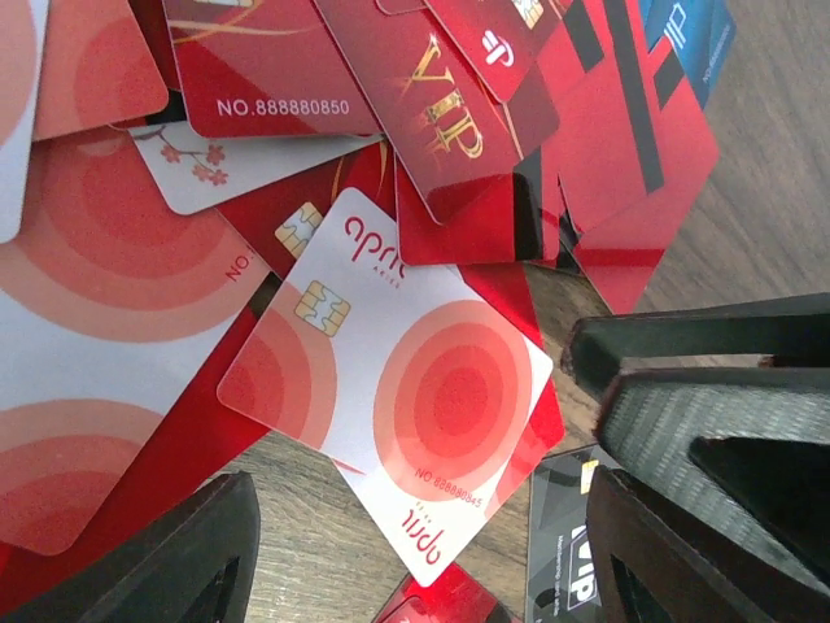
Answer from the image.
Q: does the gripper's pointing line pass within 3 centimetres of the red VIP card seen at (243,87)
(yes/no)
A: no
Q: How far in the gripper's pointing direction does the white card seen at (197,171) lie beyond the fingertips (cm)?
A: 2.7 centimetres
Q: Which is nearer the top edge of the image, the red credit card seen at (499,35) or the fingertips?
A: the red credit card seen at (499,35)
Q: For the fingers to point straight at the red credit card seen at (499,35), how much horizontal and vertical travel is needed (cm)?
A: right: 1.9 centimetres and up: 8.2 centimetres
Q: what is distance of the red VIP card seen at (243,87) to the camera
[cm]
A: 9.4 centimetres
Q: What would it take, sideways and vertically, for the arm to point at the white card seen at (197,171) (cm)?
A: left: 4.3 centimetres and up: 5.6 centimetres
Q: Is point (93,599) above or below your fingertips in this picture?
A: below
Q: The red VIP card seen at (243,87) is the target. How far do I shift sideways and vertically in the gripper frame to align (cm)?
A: left: 3.4 centimetres and up: 7.1 centimetres
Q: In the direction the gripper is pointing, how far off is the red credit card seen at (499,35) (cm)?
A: 7.2 centimetres
